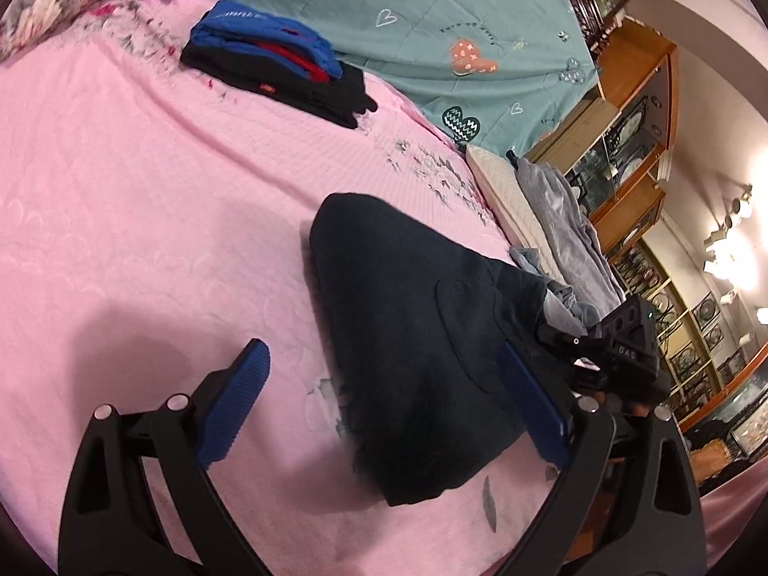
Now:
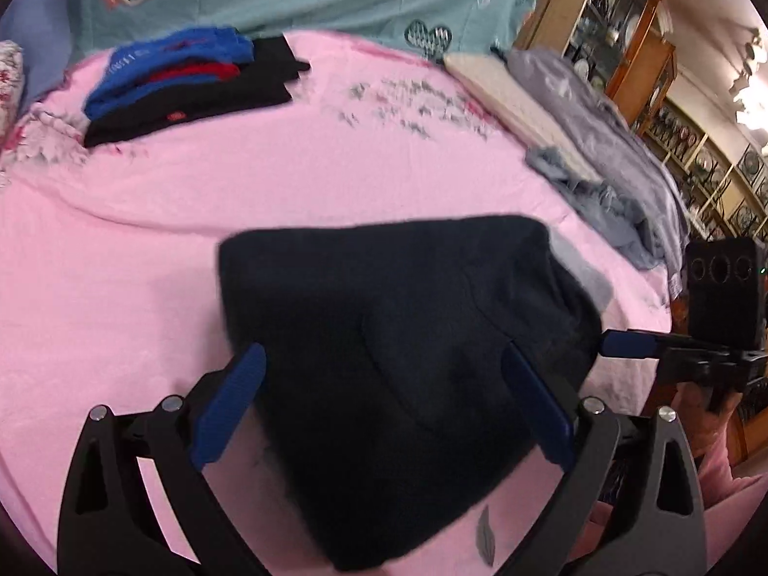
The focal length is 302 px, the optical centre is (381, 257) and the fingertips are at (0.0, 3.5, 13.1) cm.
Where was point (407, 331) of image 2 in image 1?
[459, 310]
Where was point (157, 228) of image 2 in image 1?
[244, 166]
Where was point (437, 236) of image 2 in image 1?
[475, 257]
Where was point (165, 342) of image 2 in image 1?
[237, 258]
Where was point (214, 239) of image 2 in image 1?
[295, 200]
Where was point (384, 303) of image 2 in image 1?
[448, 285]
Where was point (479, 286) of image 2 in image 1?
[497, 304]
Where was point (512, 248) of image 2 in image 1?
[518, 289]
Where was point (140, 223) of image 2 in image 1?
[229, 153]
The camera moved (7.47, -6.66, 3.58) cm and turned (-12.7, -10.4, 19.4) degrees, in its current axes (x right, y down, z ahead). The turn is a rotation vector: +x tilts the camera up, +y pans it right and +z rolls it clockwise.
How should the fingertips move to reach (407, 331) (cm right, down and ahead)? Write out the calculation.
Match in image 1: (459, 310)
Lens distortion: small
Corrected for the turn = (459, 310) rotated by (12.7, 10.4, -19.4) degrees = (523, 205)
Parallax in y = 205 - 331 = -126 px
Pixels from centre = 205 - 257 = -52 px
Depth = (focal length × move down - pixels from centre × move ahead) / parallax = (302 × (-6.66) - (-52) × 3.58) / (-126) = (-2011.32 - (-186.16)) / (-126) = -1825.16 / (-126) = 14.5 cm
Right of the camera = (x - centre x) × depth / focal length = (407 - 381) × 14.5 / 302 = 1.2 cm
Down from the camera = (y - centre y) × depth / focal length = (331 - 257) × 14.5 / 302 = 3.6 cm
From the fingertips = (right, down, depth) - fingertips = (1.2, 3.6, 14.5) - (0.0, 3.5, 13.1) = (1.2, 0.1, 1.4) cm
Between the fingers? maybe
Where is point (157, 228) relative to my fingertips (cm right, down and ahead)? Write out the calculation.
Match in image 1: (244, 166)
Lens distortion: too large to triangulate
Estimated depth ≈ 18.8 cm
Right of the camera ≈ -17.5 cm
Down from the camera ≈ -2.2 cm
From the fingertips = (right, down, depth) - fingertips = (-17.5, -2.2, 18.8) - (0.0, 3.5, 13.1) = (-17.5, -5.7, 5.7) cm
Between the fingers? no
